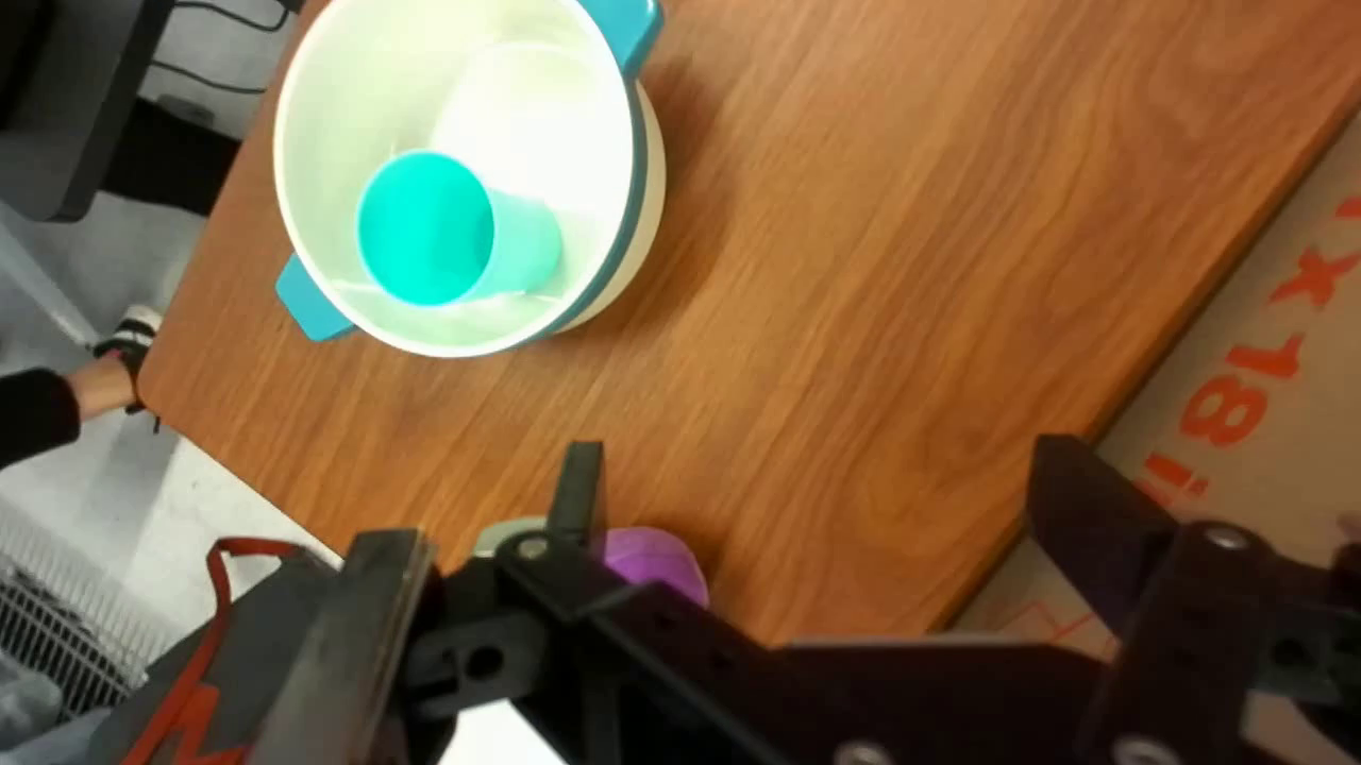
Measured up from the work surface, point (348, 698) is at 22cm.
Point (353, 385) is 0cm above the work surface.
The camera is 29cm above the work surface.
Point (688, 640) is 20cm above the work surface.
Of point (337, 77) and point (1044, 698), point (1044, 698) is higher.
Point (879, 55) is 0cm above the work surface.
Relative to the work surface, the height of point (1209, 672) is 20cm.
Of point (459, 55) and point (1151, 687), point (459, 55) is lower.
